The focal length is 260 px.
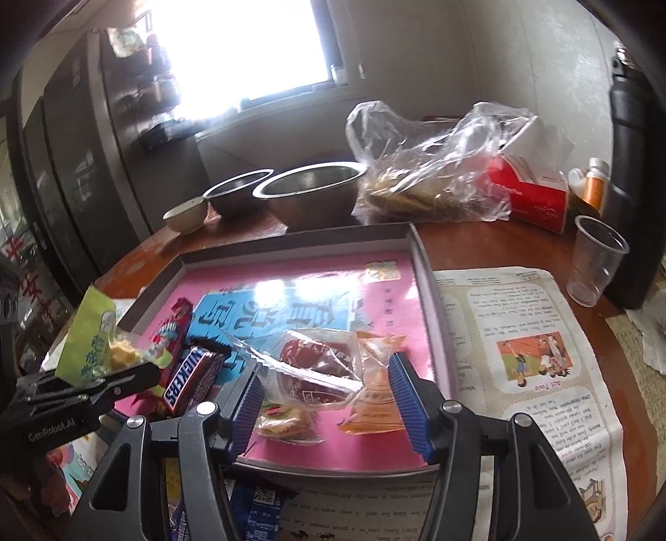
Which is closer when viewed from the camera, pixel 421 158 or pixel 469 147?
pixel 469 147

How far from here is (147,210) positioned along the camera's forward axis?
79.7cm

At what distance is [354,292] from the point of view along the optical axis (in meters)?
0.22

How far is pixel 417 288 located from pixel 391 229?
7.5cm

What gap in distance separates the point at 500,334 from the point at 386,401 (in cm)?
11.4

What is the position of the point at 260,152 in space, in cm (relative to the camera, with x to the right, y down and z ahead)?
(-36.3, -71.9, 115.5)

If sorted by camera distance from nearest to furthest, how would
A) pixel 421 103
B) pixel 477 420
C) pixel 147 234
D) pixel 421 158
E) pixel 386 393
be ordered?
pixel 477 420
pixel 386 393
pixel 421 158
pixel 147 234
pixel 421 103

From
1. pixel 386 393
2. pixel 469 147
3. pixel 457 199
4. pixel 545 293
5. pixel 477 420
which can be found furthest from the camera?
pixel 457 199

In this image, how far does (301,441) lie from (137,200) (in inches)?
41.40

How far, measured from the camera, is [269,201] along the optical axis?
1.074 feet

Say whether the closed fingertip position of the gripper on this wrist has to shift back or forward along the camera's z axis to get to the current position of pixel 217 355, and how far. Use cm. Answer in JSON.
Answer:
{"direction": "forward", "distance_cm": 4.2}

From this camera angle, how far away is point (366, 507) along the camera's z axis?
0.321 ft

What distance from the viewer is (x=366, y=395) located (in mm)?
121

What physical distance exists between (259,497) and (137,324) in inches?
9.28

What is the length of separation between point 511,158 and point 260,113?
119.8 cm

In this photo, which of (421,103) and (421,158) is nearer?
(421,158)

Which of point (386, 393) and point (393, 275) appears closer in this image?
point (386, 393)

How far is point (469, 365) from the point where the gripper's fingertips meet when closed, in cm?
9.9

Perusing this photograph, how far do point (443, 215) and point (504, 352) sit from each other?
8.68 inches

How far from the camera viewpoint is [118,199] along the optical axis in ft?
2.15

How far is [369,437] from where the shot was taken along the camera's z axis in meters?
0.12

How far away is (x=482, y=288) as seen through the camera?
0.21 metres

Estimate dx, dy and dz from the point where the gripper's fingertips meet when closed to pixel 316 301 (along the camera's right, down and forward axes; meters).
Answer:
(-0.013, -0.027, 0.094)

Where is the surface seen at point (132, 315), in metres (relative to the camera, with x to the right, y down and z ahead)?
(-0.222, 0.027, 0.223)

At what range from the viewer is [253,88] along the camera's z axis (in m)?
1.00

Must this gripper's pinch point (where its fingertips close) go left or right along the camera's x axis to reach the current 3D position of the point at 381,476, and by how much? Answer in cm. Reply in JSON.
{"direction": "right", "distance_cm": 1.9}

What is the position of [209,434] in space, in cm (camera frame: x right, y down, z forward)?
(-3.7, 4.4, 6.3)
